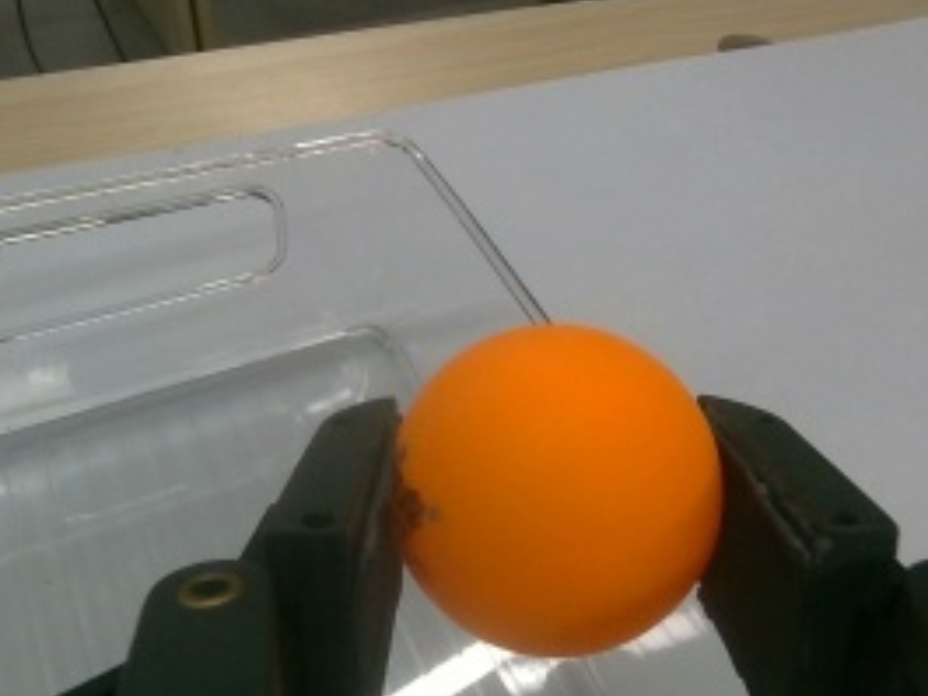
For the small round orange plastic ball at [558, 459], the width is 3.3 cm.
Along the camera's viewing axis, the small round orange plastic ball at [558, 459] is 7.1 cm out.
